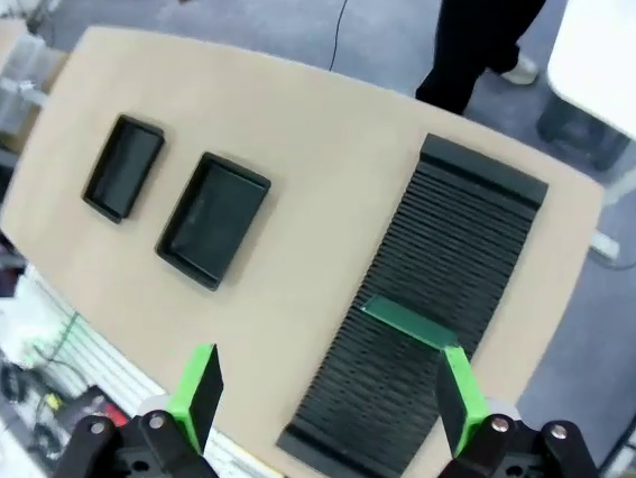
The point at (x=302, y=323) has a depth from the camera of 22.6 inches.
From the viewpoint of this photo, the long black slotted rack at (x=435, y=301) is 20.0 inches away.
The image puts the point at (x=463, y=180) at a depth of 20.2 inches.
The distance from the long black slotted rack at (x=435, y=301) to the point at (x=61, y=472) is 19.3 inches.
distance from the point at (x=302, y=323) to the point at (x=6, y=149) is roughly 78.0 inches
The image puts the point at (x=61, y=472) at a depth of 2.6 inches.
